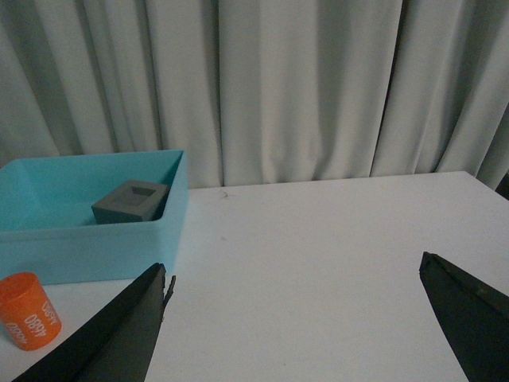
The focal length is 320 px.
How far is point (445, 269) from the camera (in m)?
0.088
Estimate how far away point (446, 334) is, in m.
0.090
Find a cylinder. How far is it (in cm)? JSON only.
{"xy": [29, 311], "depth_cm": 34.3}
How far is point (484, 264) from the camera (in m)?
0.466
